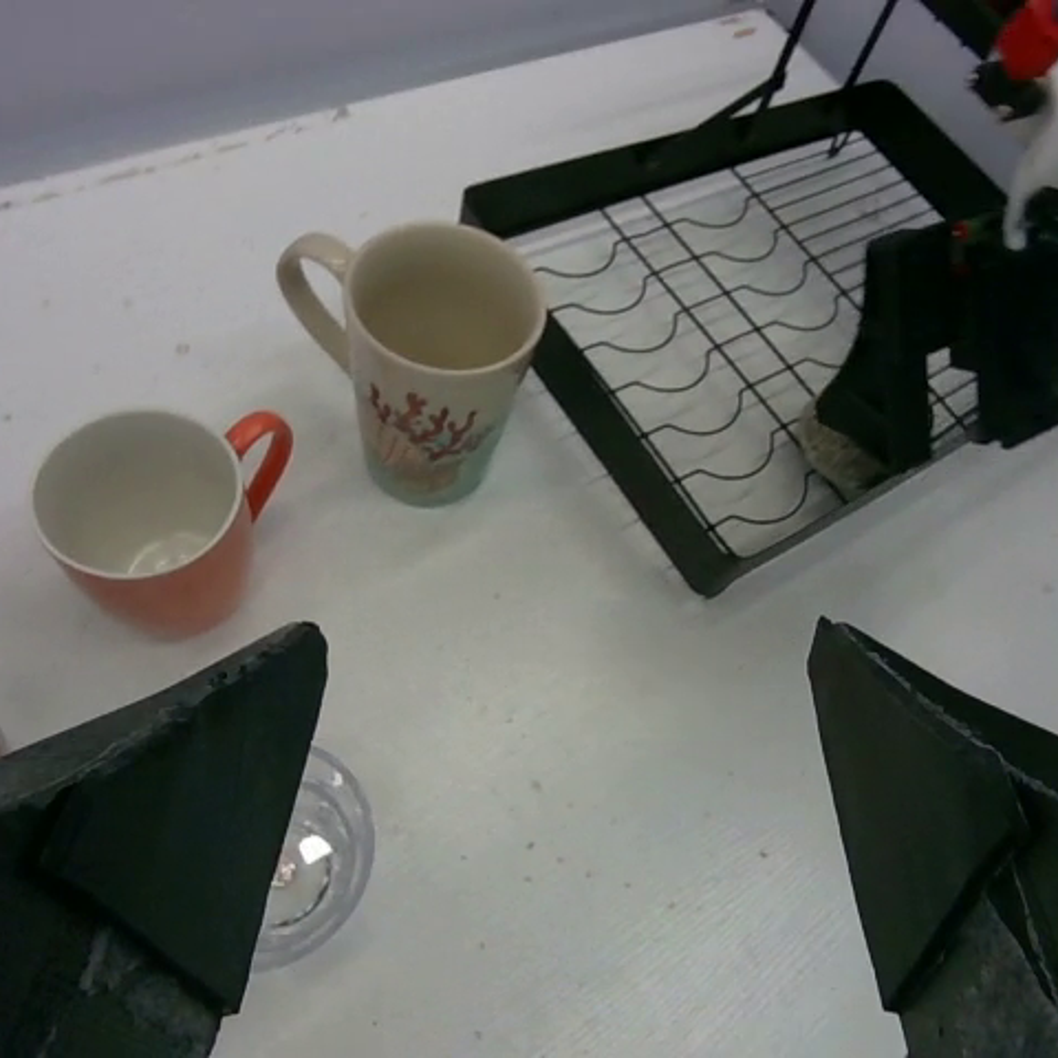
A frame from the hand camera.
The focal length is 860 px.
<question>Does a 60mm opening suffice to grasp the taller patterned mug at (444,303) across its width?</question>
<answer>Nope.</answer>
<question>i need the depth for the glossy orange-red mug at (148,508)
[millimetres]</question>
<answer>Around 399mm.</answer>
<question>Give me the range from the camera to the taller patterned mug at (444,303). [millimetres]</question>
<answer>440mm from the camera.</answer>
